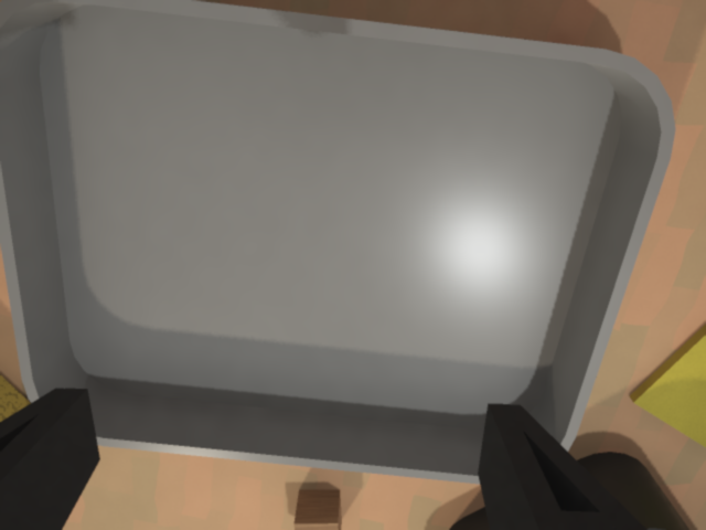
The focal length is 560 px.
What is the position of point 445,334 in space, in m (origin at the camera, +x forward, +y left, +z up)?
(0.222, -0.037, -0.027)

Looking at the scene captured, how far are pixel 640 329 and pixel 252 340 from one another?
0.510ft

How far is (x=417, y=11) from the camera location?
179 millimetres

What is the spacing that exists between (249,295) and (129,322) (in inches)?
2.01

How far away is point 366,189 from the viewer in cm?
19.9

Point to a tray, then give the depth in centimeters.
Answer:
[316, 226], 20.6 centimeters

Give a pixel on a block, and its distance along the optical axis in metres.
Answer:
(318, 510), 0.250 metres

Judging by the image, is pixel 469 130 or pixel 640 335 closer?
pixel 469 130

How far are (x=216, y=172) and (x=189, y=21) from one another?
49 mm

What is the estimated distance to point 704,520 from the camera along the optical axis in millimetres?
263

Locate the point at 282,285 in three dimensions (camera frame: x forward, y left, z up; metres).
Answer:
(0.216, 0.027, -0.008)

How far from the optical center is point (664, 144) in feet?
0.537

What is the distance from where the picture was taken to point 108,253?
8.34 inches

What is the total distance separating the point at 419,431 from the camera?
0.236 meters

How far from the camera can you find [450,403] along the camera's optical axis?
0.236 m

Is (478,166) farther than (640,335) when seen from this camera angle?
No

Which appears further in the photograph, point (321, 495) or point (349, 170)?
point (321, 495)

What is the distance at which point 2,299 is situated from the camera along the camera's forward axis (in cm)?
22.5

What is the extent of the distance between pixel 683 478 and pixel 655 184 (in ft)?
0.520
